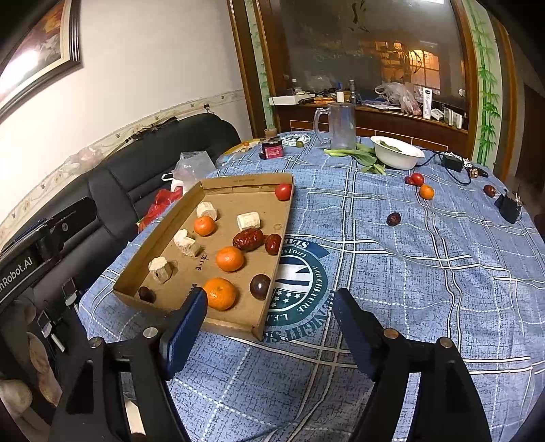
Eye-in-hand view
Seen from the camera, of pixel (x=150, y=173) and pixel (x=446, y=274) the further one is pixel (x=150, y=173).
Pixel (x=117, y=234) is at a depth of 86.7 cm.
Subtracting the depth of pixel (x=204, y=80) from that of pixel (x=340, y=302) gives -114.0 cm.
